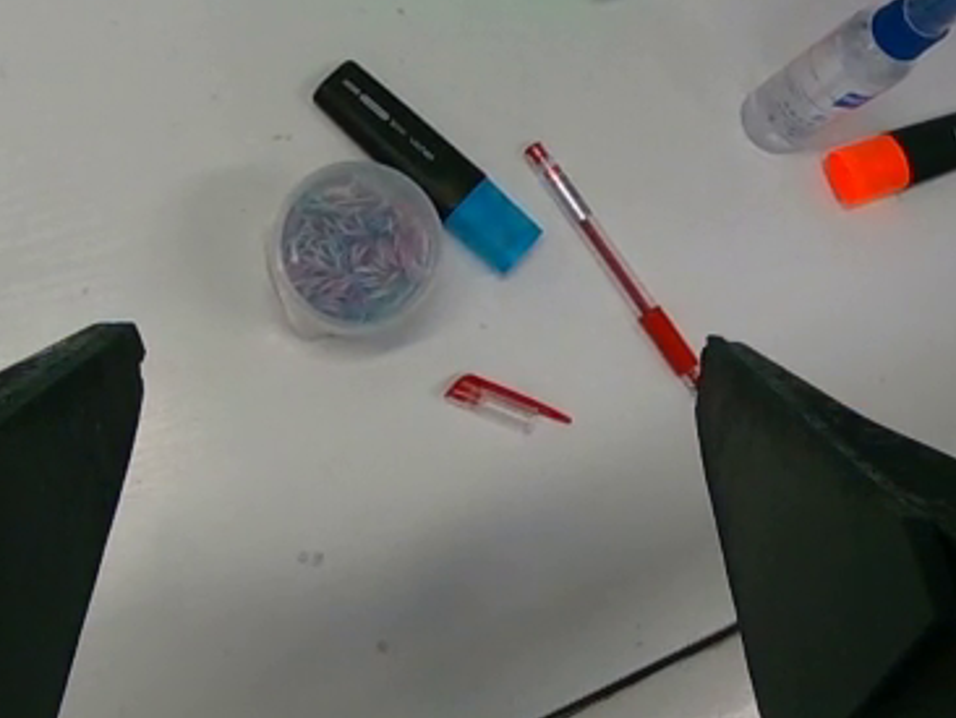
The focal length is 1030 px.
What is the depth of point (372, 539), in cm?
37.5
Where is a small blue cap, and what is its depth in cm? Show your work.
Pixel: (487, 223)
Edges: (465, 202), (523, 254)
Size in the image = √((523 - 465)² + (254 - 202)²) = 78 px
True size ≈ 3.1 cm
Distance from the camera = focal length × true size / size in the image = 1030 × 3.1 / 78 = 40.9 cm
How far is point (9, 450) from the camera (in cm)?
10.6
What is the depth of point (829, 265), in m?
0.46
